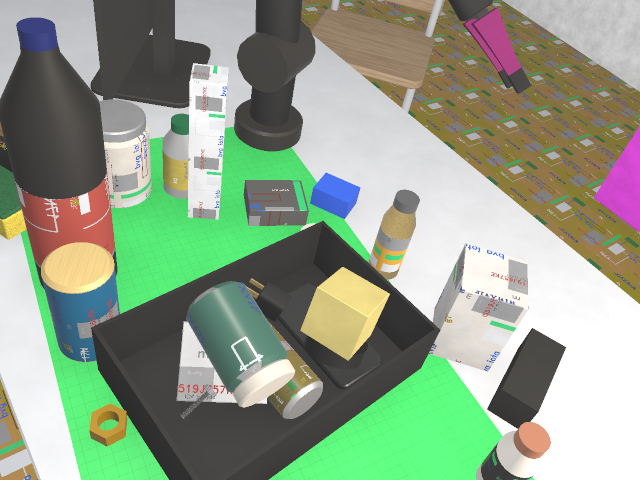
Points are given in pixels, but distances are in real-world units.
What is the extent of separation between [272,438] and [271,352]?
0.116 m

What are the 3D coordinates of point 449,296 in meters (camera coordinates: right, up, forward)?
(0.150, -0.065, 0.686)

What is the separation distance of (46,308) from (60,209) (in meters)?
0.145

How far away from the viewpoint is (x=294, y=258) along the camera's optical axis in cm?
74.3

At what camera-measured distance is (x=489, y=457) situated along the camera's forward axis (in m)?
0.587

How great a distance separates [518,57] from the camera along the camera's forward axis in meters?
3.374

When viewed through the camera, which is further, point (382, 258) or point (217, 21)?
point (217, 21)

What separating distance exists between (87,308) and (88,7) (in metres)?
0.850

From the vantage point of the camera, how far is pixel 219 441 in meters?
0.590

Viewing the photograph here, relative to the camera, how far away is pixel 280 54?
0.829 meters

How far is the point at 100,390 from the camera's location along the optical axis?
2.004ft

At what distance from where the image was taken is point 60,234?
61.0cm

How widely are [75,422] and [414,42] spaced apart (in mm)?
1970

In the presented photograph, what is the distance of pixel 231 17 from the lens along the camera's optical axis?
4.131 feet

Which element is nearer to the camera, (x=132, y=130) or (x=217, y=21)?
(x=132, y=130)

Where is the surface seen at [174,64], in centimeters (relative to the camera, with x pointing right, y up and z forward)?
(-26.2, 31.6, 106.8)

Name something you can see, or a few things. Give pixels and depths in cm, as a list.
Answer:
- jar [239,342]: 53.8 cm
- box [275,203]: 81.6 cm
